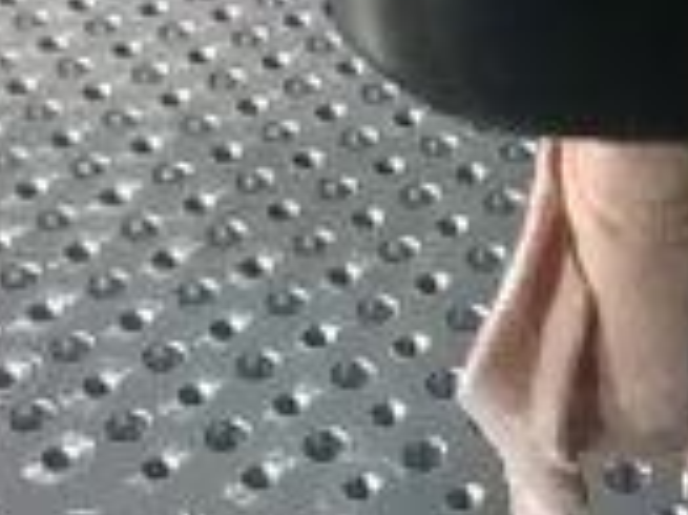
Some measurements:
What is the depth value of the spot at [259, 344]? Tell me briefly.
From the lens, the spot at [259, 344] is about 34.3 centimeters away.
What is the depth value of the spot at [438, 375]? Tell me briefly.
From the lens, the spot at [438, 375] is about 33.0 centimeters away.
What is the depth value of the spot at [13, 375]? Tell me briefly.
From the lens, the spot at [13, 375] is about 34.6 centimeters away.
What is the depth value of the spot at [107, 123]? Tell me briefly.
From the lens, the spot at [107, 123] is about 41.4 centimeters away.
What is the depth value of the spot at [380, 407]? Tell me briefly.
From the lens, the spot at [380, 407] is about 32.5 centimeters away.
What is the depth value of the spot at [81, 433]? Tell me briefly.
From the lens, the spot at [81, 433] is about 32.9 centimeters away.
